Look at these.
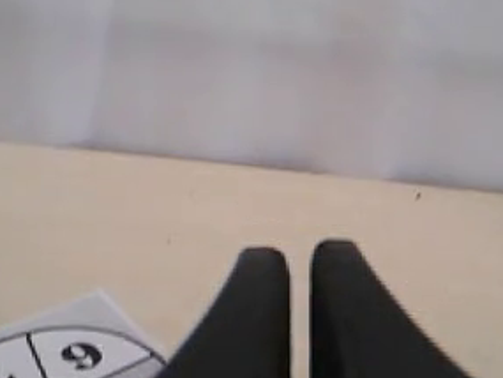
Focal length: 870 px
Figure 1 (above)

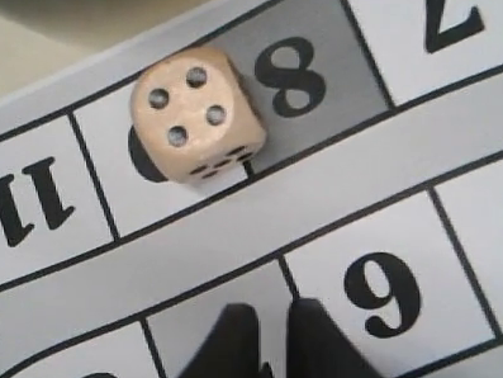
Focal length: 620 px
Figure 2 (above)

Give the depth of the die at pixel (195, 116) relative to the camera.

About 6.4 inches from the camera.

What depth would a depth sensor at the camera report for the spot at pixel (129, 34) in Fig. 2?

The camera is 7.9 inches from the spot at pixel (129, 34) in Fig. 2.

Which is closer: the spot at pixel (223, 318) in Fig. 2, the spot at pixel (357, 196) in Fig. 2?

I'd say the spot at pixel (223, 318) in Fig. 2.

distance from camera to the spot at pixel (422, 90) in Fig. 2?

That's 7.1 inches.

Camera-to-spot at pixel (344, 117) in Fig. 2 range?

The spot at pixel (344, 117) in Fig. 2 sits about 7.2 inches away.

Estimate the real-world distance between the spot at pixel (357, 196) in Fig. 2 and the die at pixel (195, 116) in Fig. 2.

Just about 2.1 inches.

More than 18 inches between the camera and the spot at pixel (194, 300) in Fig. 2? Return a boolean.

false

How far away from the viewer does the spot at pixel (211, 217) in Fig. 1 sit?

Maybe 25.5 inches.

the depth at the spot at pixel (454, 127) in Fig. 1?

Maybe 28.1 inches.

